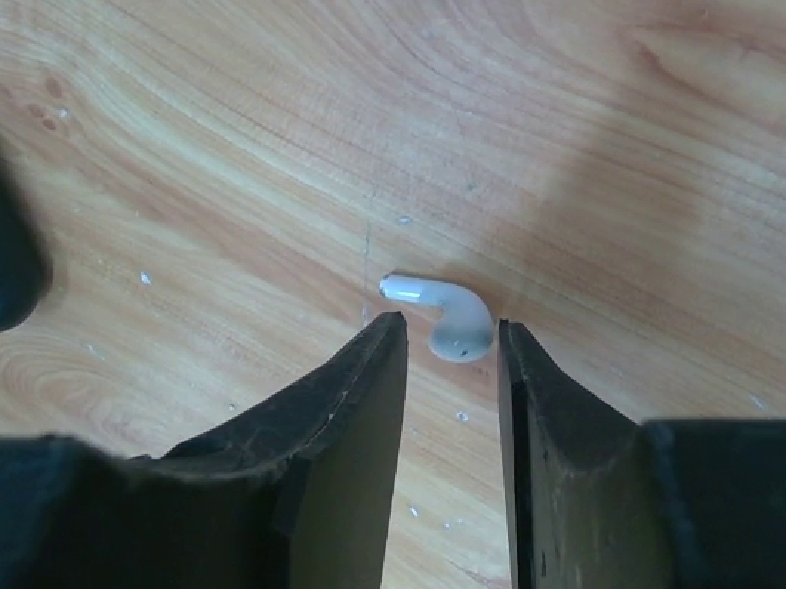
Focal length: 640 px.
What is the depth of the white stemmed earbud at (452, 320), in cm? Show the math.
Actual size ≈ 2.7 cm
Opposite edges: (415, 278), (484, 356)
Size in pixels = √((484 - 415)² + (356 - 278)²) = 104 px
Depth = focal length × actual size / size in pixels = 640 × 2.7 / 104 = 16.6 cm
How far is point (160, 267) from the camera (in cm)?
18.6
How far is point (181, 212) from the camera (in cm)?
17.7
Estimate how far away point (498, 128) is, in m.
0.143
